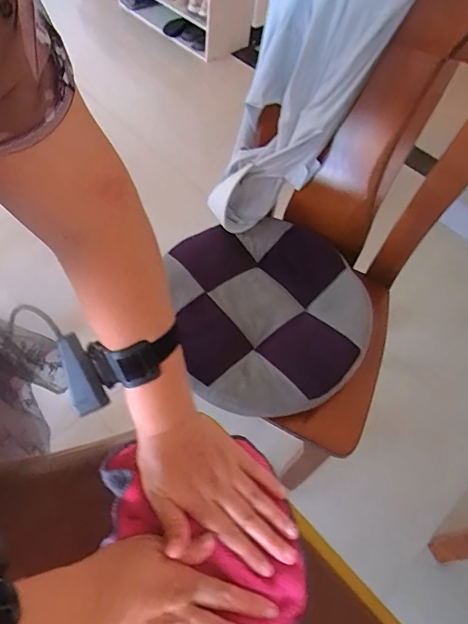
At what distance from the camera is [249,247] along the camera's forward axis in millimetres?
924

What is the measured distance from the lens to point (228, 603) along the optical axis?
1.192ft

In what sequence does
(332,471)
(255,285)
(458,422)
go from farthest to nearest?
(458,422)
(332,471)
(255,285)

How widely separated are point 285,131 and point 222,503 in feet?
2.322

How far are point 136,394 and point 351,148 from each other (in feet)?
2.241

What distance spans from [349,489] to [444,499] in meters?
0.242

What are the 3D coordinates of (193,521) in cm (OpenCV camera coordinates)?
(-3.7, 18.3, 39.5)

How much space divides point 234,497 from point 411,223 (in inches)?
27.29

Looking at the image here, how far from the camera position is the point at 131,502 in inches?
15.54

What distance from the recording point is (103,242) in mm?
308

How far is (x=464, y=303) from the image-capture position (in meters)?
1.349

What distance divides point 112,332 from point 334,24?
0.701 m

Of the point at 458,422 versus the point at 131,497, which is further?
the point at 458,422

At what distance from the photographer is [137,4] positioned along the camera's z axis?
90.80 inches

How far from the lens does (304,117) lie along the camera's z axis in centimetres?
83.8

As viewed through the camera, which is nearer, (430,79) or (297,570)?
(297,570)

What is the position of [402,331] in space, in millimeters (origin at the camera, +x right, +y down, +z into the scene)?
(463, 51, 1273)

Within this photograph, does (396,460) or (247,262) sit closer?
(247,262)

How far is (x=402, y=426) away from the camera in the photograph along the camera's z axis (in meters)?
1.200

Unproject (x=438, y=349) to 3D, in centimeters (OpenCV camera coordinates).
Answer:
(56.6, 10.2, 128.9)

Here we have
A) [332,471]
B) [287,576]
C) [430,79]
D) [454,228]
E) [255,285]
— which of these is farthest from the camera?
[454,228]

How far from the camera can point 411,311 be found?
1287 mm

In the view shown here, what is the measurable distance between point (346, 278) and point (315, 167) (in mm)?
225
